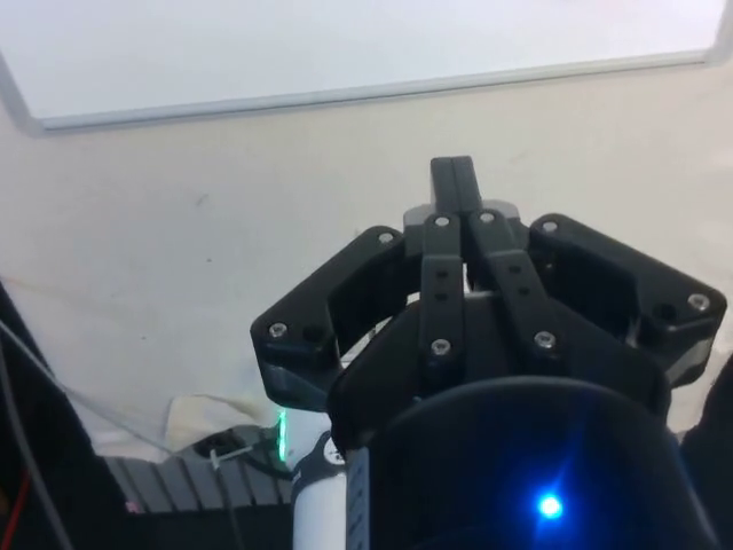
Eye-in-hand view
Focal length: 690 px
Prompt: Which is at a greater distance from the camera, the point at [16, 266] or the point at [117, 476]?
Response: The point at [117, 476]

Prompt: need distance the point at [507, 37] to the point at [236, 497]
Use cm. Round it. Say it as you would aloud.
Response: Seventy-eight centimetres

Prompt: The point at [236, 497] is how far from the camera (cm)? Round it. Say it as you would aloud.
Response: One hundred five centimetres

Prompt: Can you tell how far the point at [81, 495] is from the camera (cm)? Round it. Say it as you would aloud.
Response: One hundred nine centimetres

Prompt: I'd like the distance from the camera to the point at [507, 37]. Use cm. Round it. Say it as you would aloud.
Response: Fifty-five centimetres

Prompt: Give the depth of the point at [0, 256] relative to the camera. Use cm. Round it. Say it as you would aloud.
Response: Seventy centimetres

